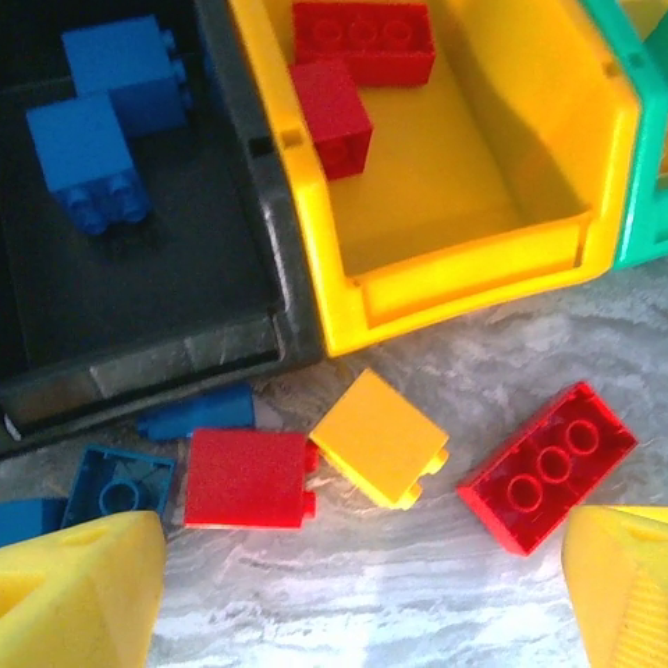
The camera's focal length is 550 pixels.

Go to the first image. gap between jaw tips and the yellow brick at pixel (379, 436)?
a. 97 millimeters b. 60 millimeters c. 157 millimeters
a
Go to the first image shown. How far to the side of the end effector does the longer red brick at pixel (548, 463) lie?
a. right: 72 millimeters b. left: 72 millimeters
a
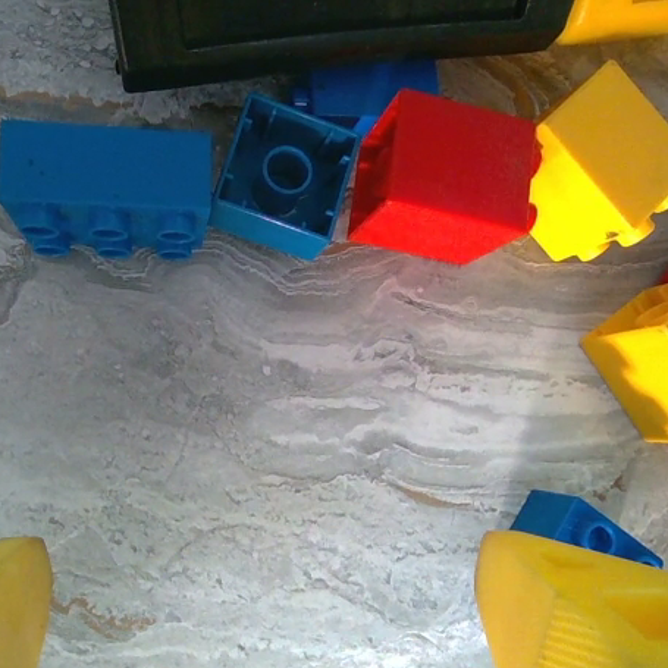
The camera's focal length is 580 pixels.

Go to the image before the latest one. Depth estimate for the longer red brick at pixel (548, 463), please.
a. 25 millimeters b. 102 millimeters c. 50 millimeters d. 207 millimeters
d
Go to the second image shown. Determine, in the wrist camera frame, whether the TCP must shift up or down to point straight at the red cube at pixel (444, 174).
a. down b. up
b
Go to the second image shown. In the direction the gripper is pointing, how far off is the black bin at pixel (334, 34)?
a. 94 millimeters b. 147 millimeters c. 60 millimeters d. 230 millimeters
a
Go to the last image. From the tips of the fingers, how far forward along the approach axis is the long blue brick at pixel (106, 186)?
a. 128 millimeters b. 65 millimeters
b
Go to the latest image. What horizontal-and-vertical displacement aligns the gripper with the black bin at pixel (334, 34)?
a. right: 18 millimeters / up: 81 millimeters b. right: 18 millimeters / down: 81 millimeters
a
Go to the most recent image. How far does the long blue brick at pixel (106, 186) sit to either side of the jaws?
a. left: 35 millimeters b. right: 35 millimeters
a
